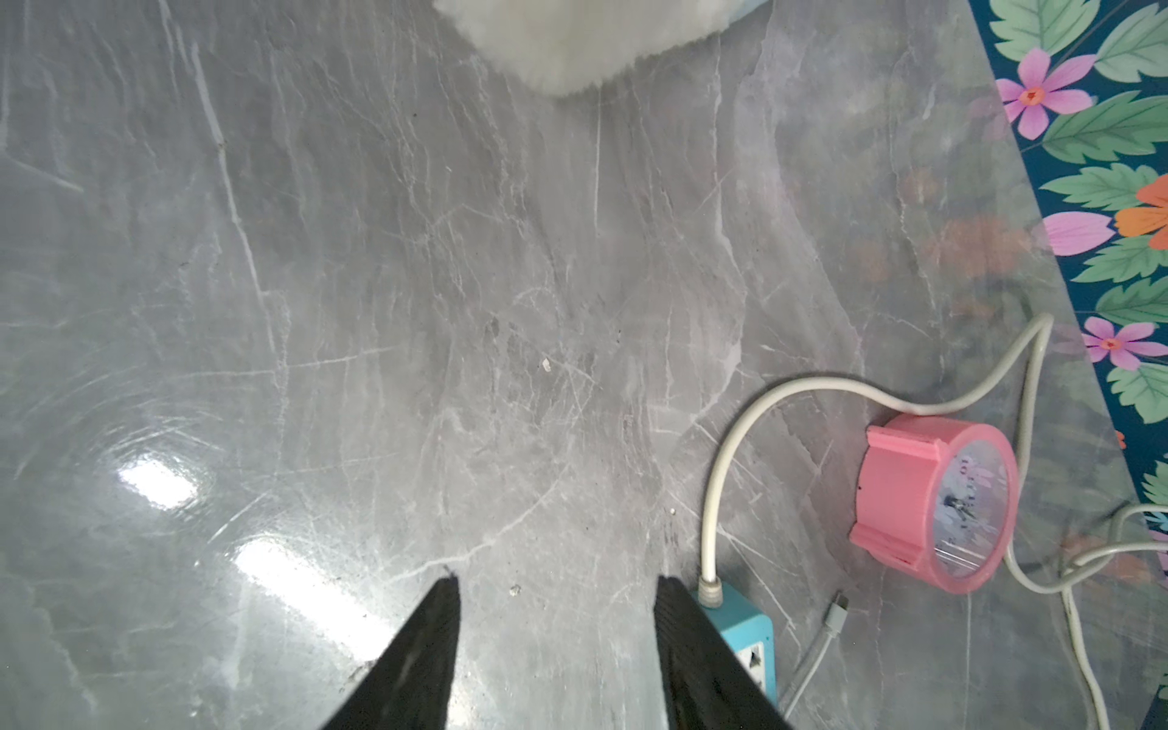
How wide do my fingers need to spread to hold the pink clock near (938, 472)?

0.108 meters.

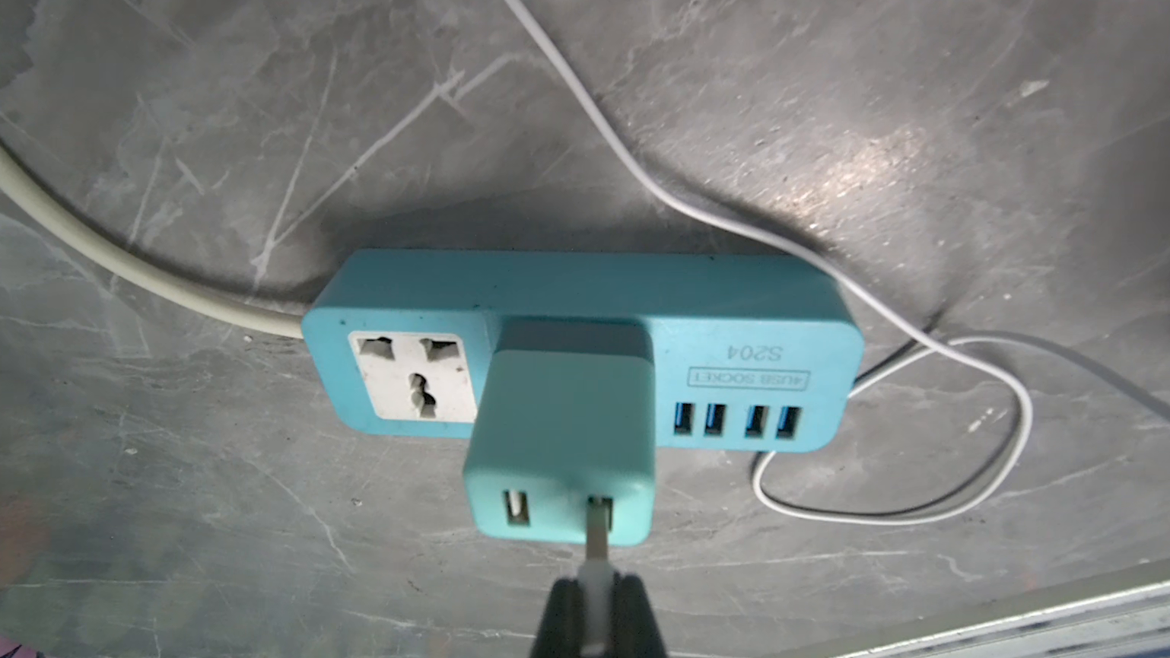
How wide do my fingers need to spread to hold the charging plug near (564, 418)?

0.040 meters.

